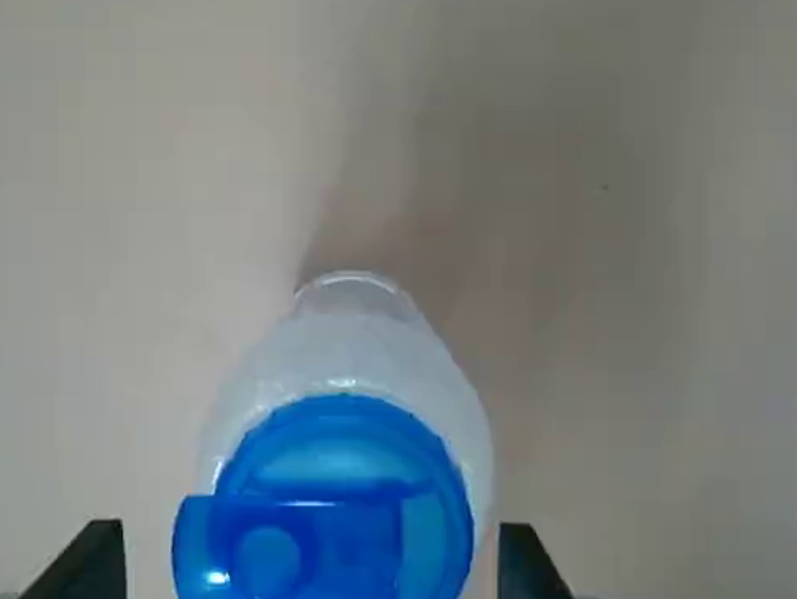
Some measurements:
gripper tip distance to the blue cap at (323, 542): 2 cm
